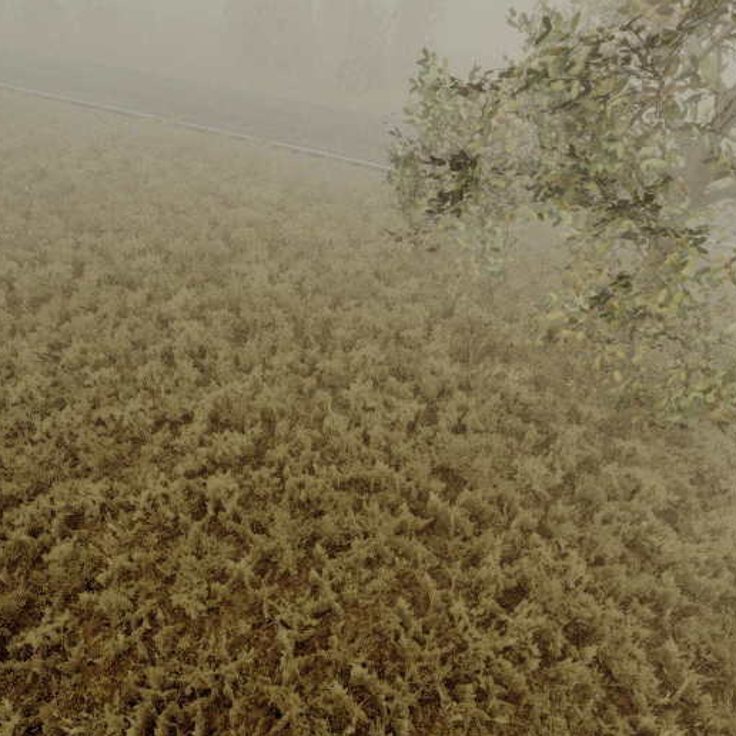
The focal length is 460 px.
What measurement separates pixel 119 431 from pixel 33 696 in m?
3.27

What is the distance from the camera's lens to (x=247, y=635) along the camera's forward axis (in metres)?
5.08

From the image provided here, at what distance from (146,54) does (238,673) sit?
34.8m

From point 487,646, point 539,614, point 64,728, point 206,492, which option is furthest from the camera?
point 206,492

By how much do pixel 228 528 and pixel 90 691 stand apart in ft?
6.47

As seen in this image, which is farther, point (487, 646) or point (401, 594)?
point (401, 594)

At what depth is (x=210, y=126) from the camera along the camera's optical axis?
1749 centimetres

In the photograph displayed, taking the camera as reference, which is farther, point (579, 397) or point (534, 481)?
point (579, 397)

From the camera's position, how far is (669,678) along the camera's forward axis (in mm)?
5324

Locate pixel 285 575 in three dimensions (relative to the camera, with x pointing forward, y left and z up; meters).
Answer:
(5.59, 1.00, -2.47)

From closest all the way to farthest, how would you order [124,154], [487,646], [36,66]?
[487,646]
[124,154]
[36,66]

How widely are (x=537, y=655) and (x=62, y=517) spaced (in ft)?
18.3

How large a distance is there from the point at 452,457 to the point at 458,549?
1.34 m

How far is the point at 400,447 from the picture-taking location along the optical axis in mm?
6998

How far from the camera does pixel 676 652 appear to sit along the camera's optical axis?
17.3 feet

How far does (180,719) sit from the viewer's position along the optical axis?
4419 millimetres

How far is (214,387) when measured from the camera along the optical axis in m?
7.37

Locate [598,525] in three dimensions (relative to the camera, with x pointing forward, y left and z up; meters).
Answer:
(6.00, -2.86, -1.95)

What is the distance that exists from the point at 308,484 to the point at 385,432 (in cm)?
145

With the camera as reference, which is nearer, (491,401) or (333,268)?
(491,401)

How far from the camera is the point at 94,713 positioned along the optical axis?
4.28 meters

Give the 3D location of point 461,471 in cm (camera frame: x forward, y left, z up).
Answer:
(701, -138, -152)

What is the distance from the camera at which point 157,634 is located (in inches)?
188
